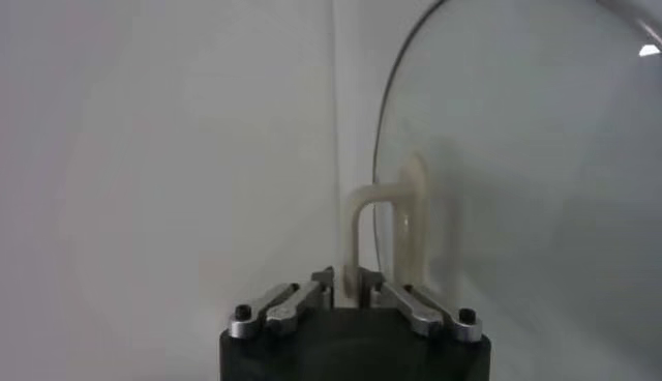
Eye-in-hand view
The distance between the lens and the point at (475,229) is 18 cm.
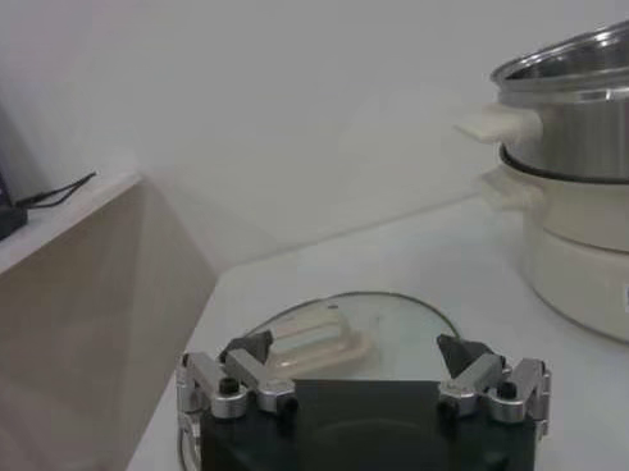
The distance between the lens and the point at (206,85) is 64 cm.
